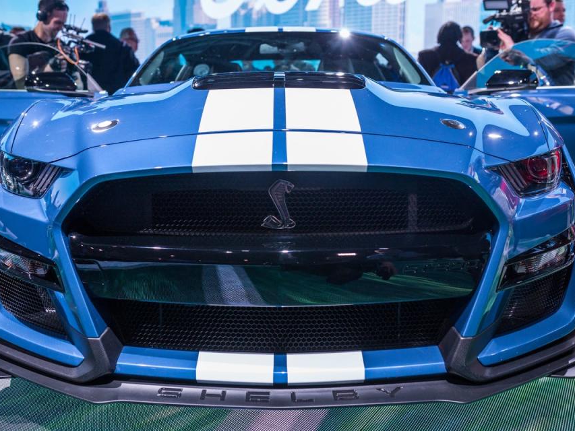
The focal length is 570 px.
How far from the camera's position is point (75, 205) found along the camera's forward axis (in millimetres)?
1226

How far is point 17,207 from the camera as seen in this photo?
1.29 meters

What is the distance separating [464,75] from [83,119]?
13.5ft

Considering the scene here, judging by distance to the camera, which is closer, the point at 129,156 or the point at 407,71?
the point at 129,156

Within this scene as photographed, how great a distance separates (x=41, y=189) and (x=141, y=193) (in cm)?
23

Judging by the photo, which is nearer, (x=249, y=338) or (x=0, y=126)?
(x=249, y=338)

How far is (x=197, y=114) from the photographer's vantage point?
1.40 metres

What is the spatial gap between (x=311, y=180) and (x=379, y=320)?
37 cm

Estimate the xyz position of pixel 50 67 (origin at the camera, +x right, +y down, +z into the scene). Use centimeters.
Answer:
(-134, -83, 316)

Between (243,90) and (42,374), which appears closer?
(42,374)

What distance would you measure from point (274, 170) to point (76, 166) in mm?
442

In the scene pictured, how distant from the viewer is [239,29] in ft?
9.20

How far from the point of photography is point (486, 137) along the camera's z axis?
52.9 inches

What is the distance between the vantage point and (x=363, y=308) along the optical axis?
1.33m

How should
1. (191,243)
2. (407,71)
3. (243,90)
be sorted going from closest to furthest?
1. (191,243)
2. (243,90)
3. (407,71)

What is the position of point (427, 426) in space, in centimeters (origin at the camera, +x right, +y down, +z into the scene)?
(37, 56, 151)

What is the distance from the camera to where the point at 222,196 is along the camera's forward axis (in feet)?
4.21

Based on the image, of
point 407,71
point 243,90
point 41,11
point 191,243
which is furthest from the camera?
point 41,11

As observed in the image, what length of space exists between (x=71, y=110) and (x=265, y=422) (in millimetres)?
1017

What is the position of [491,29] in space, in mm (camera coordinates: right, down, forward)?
(1479, -1354, 4138)

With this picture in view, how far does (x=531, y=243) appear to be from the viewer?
1278mm

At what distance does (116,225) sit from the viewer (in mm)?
1299

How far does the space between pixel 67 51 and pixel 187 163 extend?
3.69m
